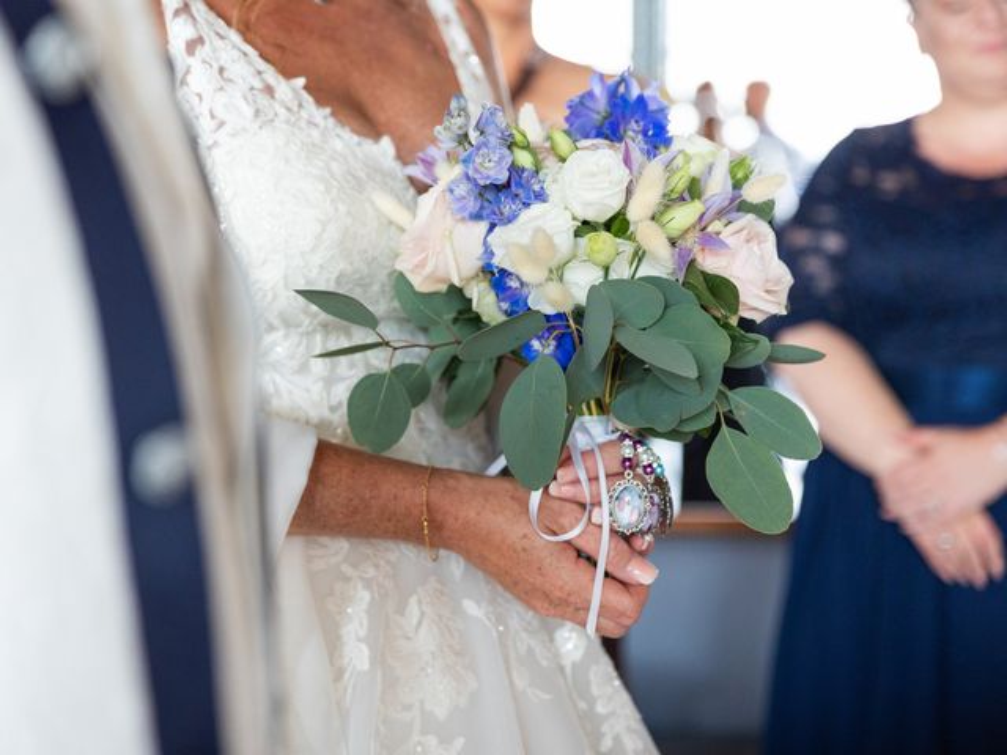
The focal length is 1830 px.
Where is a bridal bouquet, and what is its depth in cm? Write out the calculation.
Location: (592, 296)
Edges: (375, 197), (818, 442)
Span in pixels = sqrt((818 - 375)**2 + (442 - 197)**2) = 506 px
True span ~ 32.1 cm
Depth = focal length * true span / span in pixels = 1830 * 32.1 / 506 = 116.1 cm
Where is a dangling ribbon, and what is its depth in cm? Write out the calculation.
Location: (579, 527)
Edges: (575, 420), (595, 633)
Span in pixels = sqrt((595 - 575)**2 + (633 - 420)**2) = 214 px
True span ~ 14.1 cm
Depth = focal length * true span / span in pixels = 1830 * 14.1 / 214 = 120.6 cm
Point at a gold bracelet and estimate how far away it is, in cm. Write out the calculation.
Location: (427, 518)
Edges: (427, 467), (431, 560)
Span in pixels = sqrt((431 - 427)**2 + (560 - 467)**2) = 93 px
True span ~ 6.4 cm
Depth = focal length * true span / span in pixels = 1830 * 6.4 / 93 = 125.9 cm
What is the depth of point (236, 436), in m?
0.650
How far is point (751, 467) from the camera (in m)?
1.148
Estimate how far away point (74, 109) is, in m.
0.639
